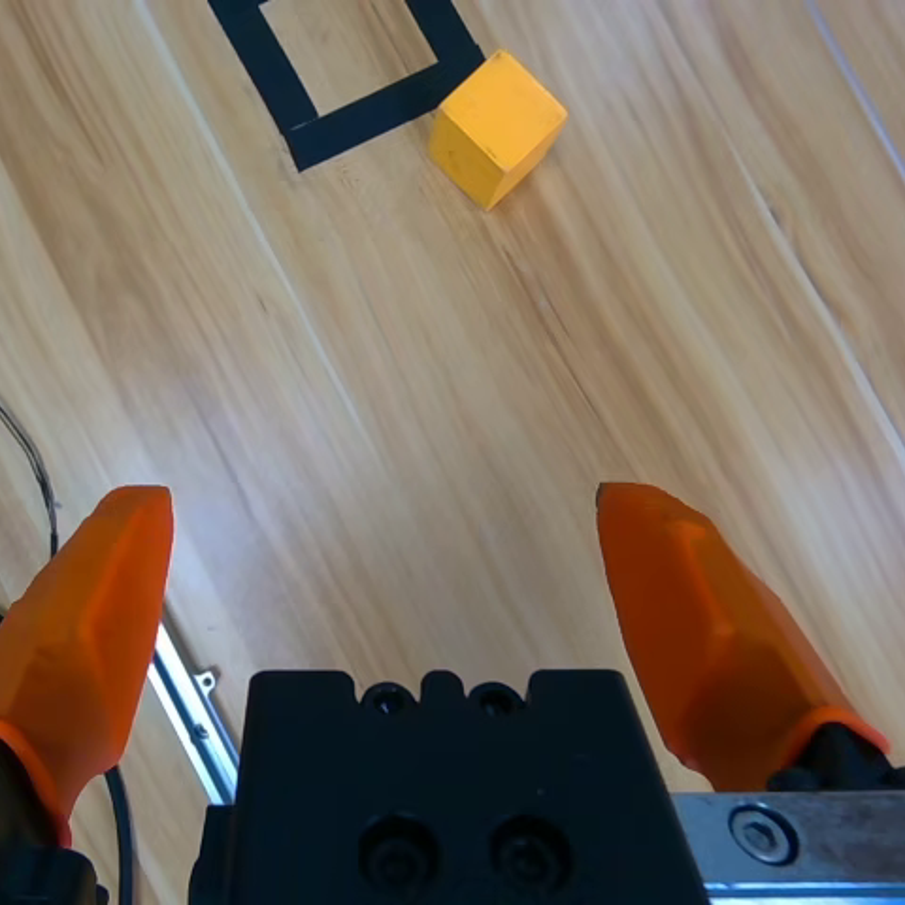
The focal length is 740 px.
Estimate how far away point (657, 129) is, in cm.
34.5
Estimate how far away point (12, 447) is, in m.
0.328
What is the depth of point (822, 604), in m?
0.334
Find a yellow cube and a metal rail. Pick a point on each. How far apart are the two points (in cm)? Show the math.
Yellow cube: pixel (498, 129), depth: about 30.3 cm
Metal rail: pixel (180, 679), depth: about 32.1 cm
Offset across the image: about 26.8 cm
Depth offset = 32.1 - 30.3 = 1.8 cm
Distance = sqrt(offset across the image^2 + depth offset^2) = sqrt(26.8^2 + 1.8^2) = 26.9 cm
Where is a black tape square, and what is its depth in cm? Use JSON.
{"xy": [368, 110], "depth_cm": 34.2}
